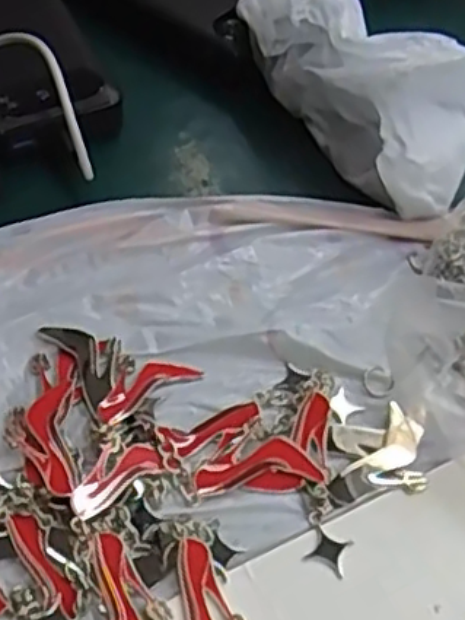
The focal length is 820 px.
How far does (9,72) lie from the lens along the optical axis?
0.388 meters

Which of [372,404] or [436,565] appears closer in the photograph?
[436,565]

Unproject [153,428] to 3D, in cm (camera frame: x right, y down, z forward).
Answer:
(-3.0, 4.5, 31.7)

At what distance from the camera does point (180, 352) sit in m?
0.340

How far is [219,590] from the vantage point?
0.283 meters

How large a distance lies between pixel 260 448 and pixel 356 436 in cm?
3.8

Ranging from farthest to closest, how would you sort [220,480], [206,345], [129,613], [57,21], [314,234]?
[57,21] > [314,234] > [206,345] > [220,480] > [129,613]

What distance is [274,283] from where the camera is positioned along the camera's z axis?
365 mm

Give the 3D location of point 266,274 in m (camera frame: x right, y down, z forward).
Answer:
(0.015, -0.016, 0.367)

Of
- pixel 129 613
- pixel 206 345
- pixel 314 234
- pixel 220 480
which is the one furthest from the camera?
pixel 314 234

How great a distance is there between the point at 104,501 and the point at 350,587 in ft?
0.291

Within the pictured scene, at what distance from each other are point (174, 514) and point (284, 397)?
0.210ft

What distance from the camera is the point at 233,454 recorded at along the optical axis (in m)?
0.313

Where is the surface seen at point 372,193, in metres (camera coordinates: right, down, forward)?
(0.066, -0.056, 0.397)

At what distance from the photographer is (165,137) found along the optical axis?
454mm

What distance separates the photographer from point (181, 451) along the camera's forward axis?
0.313 m

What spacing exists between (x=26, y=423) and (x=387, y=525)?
0.136 m

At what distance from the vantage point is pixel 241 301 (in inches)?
14.07

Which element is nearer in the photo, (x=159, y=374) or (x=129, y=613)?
(x=129, y=613)

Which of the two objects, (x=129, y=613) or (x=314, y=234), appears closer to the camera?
(x=129, y=613)

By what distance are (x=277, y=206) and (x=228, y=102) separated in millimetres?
92

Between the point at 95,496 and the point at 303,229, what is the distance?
0.158m

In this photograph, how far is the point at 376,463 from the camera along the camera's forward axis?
12.47 inches
